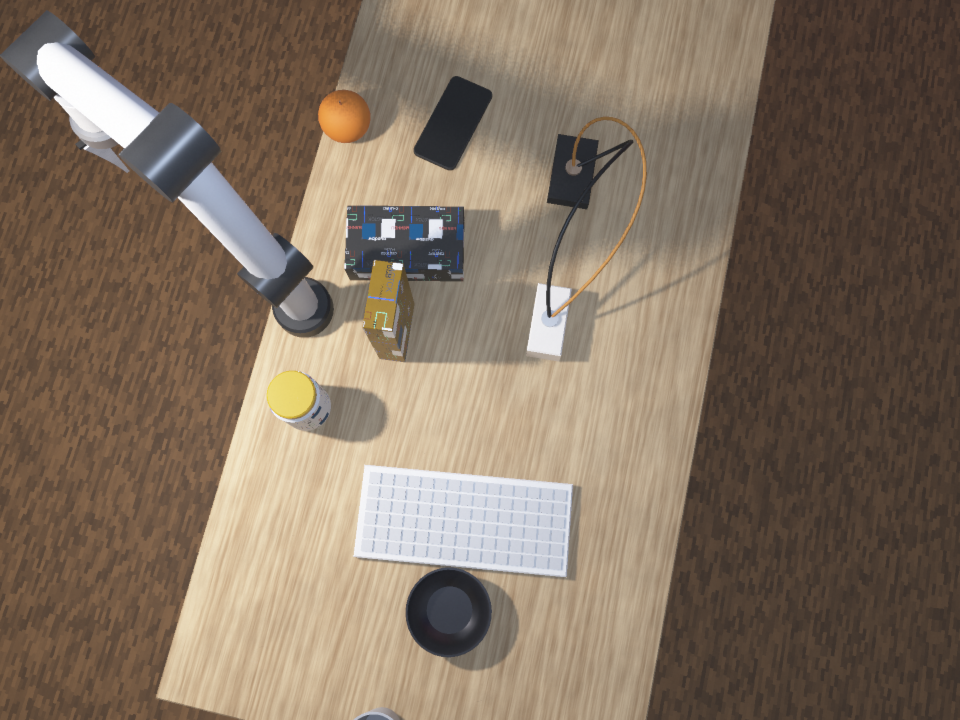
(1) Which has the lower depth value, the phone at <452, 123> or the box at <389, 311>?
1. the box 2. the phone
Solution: 1.
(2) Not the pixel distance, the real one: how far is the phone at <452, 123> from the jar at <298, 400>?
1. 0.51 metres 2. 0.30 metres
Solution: 1.
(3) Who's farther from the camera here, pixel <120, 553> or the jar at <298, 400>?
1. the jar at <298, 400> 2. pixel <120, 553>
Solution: 2.
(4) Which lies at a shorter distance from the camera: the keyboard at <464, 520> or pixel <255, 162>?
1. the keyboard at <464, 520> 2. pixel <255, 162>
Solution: 1.
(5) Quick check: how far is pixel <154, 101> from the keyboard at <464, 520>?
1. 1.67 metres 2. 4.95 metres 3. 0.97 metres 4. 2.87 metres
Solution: 1.
